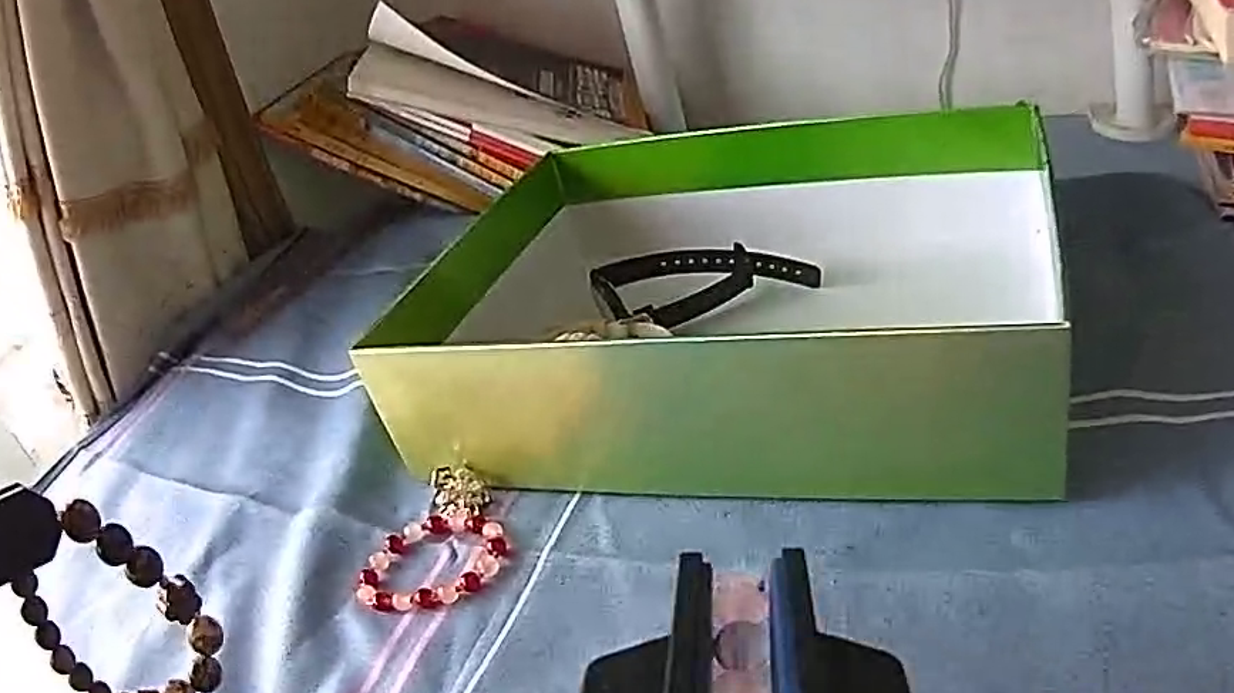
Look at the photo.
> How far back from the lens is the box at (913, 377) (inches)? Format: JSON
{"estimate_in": 10.8}
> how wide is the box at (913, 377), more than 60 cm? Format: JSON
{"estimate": false}
